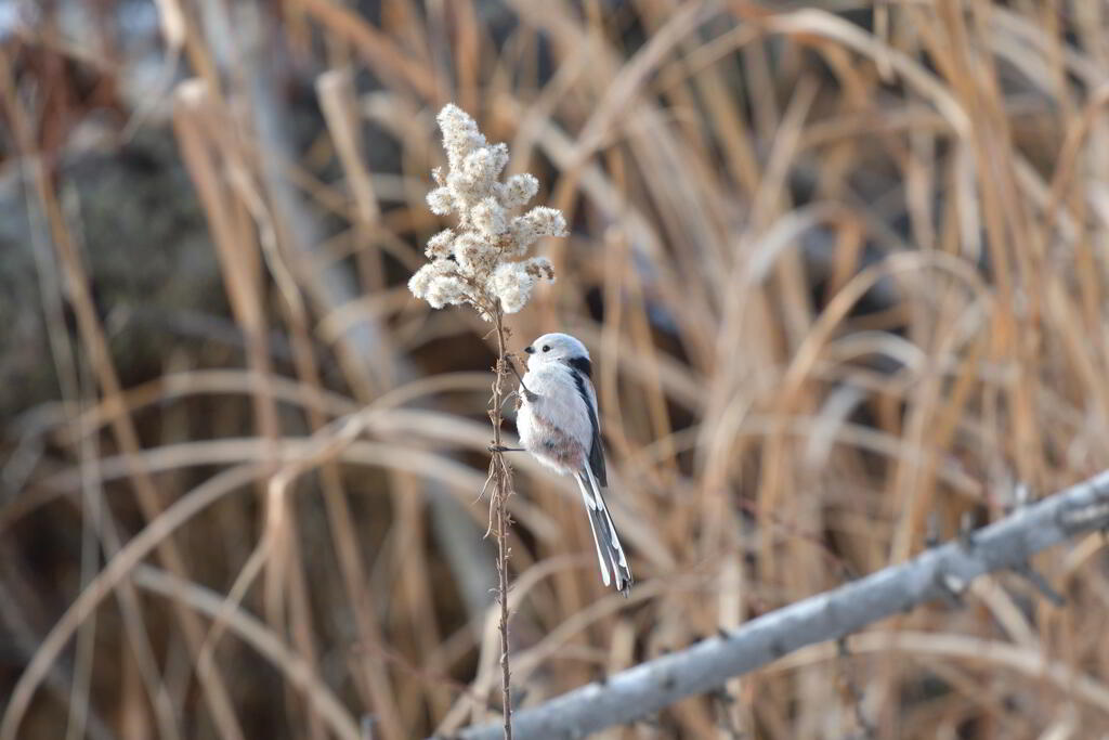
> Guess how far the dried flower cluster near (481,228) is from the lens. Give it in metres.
0.771 metres
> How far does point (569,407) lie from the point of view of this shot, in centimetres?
88.7 centimetres
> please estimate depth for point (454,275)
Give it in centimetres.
78.6 centimetres
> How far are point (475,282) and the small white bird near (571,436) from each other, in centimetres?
12.4 centimetres
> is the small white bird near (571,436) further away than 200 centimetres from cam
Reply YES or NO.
NO
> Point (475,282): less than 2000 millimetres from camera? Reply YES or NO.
YES
